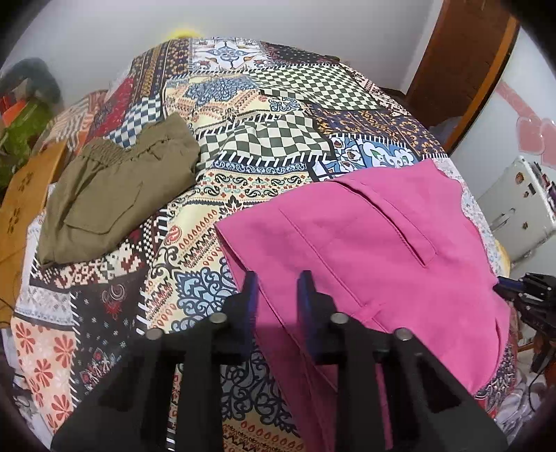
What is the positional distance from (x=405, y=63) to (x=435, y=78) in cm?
35.0

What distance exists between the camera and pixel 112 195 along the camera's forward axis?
7.71 inches

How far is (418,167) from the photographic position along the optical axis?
0.254 meters

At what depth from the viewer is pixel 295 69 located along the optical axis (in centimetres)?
41.6

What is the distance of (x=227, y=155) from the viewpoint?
7.98 inches

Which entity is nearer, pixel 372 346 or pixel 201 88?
pixel 372 346

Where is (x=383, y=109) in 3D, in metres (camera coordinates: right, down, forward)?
(0.228, -0.251, 0.378)

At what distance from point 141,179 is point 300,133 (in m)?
0.202

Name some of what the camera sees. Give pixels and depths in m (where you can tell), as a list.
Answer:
- white appliance (518, 216)
- patchwork bedspread (278, 118): 0.264 m
- pink pants (365, 257): 0.138 m
- wooden door (462, 59)

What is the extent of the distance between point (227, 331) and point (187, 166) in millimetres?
166

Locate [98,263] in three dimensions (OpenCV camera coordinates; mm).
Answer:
(-199, 43, 170)

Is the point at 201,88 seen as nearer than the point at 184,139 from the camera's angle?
No

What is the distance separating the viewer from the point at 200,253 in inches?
6.09

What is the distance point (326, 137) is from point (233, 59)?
14.86 inches

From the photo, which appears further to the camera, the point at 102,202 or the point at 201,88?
the point at 201,88

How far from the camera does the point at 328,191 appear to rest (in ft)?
0.548

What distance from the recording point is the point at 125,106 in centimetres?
30.9

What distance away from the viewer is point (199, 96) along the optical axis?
0.300m
